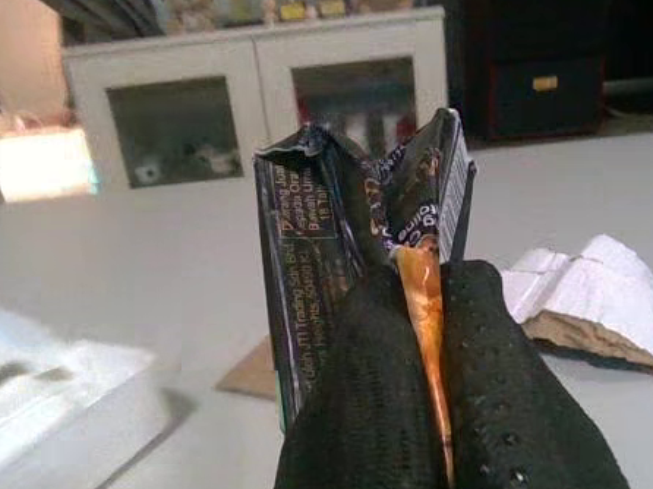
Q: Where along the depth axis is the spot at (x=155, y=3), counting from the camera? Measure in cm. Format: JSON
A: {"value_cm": 138.8}
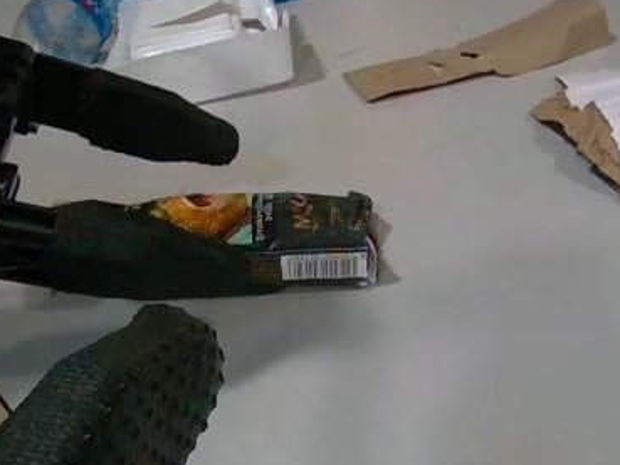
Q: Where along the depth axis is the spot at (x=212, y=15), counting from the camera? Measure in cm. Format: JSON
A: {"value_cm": 46.1}
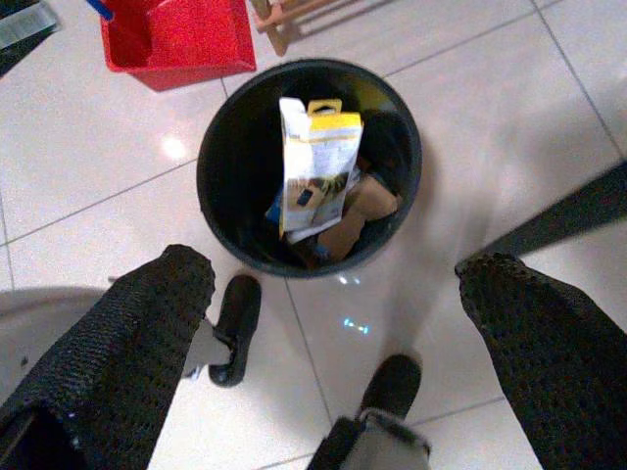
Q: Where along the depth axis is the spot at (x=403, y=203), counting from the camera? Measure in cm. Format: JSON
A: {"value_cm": 44.9}
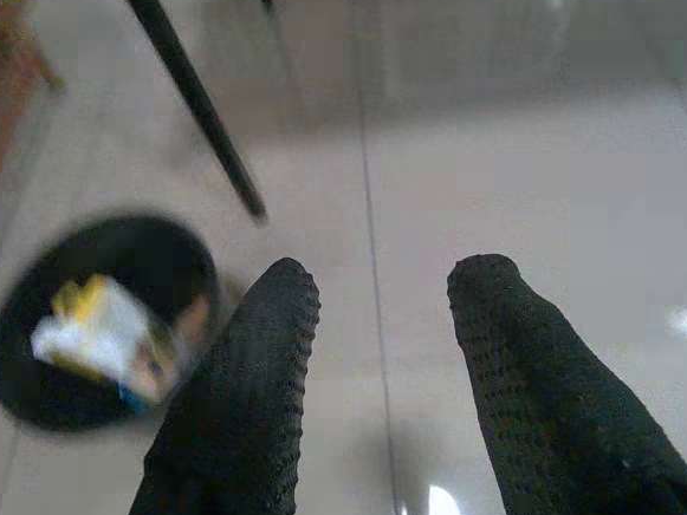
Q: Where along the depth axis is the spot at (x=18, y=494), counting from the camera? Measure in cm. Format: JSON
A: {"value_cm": 69.7}
